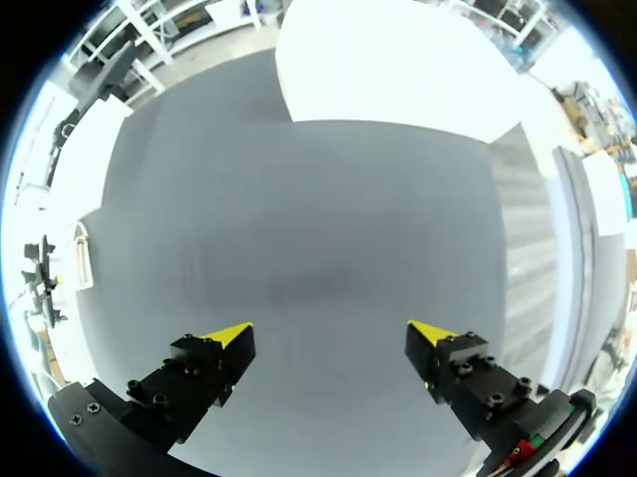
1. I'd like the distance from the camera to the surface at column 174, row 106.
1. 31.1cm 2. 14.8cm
1.
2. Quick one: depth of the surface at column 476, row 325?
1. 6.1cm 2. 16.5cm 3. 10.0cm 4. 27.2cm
4.
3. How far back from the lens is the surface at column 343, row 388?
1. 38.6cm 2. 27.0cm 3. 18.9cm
2.
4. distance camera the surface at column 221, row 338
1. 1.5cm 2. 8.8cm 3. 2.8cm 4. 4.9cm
2.
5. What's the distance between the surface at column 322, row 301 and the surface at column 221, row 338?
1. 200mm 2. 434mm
1.
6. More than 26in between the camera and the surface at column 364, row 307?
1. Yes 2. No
2.
